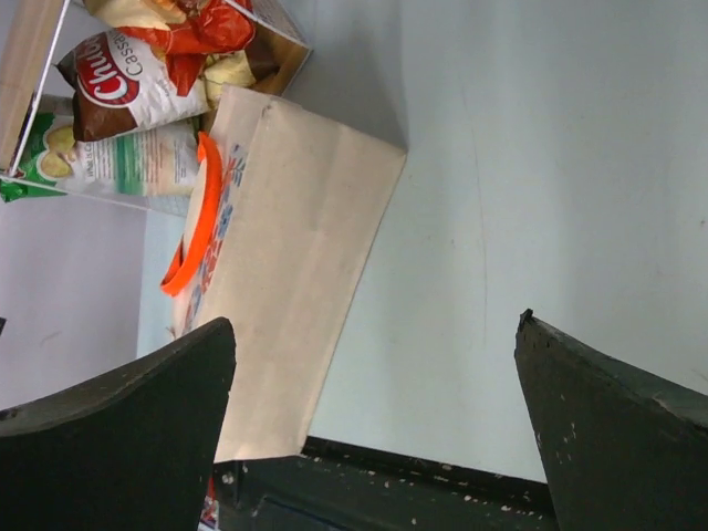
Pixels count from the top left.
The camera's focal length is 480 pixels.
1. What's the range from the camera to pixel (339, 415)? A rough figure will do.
The camera is 49 cm from pixel (339, 415).
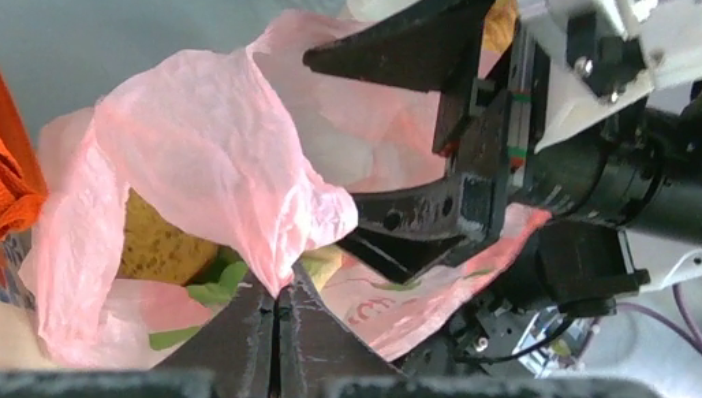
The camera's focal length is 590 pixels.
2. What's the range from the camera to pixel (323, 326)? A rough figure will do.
The camera is 10 cm from pixel (323, 326).
